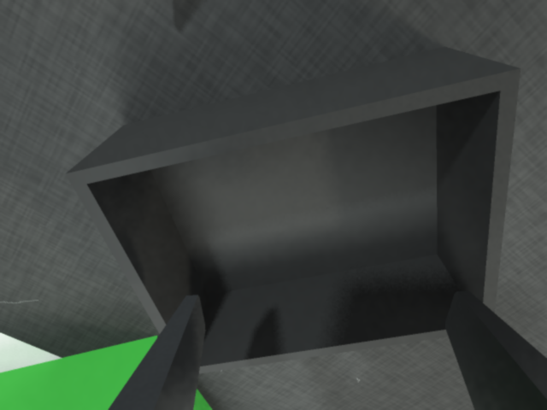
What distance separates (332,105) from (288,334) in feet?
0.271

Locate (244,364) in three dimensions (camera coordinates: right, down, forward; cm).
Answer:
(-1.0, 5.5, 12.3)

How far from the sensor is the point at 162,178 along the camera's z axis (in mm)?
126

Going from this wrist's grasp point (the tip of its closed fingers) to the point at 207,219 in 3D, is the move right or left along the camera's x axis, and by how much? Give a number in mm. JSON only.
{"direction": "left", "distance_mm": 39}

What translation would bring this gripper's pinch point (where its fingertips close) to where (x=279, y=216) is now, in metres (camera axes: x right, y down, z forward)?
(-0.011, -0.023, 0.041)

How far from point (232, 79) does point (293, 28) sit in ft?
0.078

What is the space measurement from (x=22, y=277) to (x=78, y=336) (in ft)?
0.134

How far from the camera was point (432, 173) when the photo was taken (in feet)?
0.409

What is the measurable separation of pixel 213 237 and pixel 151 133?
0.170 feet

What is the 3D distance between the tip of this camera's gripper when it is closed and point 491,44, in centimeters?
9.3

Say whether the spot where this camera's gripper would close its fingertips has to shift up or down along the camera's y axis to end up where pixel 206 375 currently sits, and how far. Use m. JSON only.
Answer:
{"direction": "down", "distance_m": 0.063}

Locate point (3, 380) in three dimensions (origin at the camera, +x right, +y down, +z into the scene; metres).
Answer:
(-0.138, 0.090, 0.181)

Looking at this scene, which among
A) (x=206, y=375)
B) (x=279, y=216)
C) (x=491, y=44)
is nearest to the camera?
(x=491, y=44)

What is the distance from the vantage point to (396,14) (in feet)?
0.337

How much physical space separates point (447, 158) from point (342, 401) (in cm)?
15.3

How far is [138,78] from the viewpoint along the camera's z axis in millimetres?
112

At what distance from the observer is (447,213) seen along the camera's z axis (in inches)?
4.81

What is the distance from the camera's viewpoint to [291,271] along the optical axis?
148 millimetres

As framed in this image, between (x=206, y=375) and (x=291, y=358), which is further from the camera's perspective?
(x=206, y=375)

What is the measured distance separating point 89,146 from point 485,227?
127 millimetres

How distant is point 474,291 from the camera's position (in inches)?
4.42

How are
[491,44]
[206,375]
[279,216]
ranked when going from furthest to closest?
[206,375]
[279,216]
[491,44]

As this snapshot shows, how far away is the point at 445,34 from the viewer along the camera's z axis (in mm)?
105

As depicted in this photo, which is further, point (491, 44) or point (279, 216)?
point (279, 216)

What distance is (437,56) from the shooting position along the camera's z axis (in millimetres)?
98

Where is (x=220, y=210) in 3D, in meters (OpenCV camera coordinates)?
(-0.020, 0.002, 0.133)
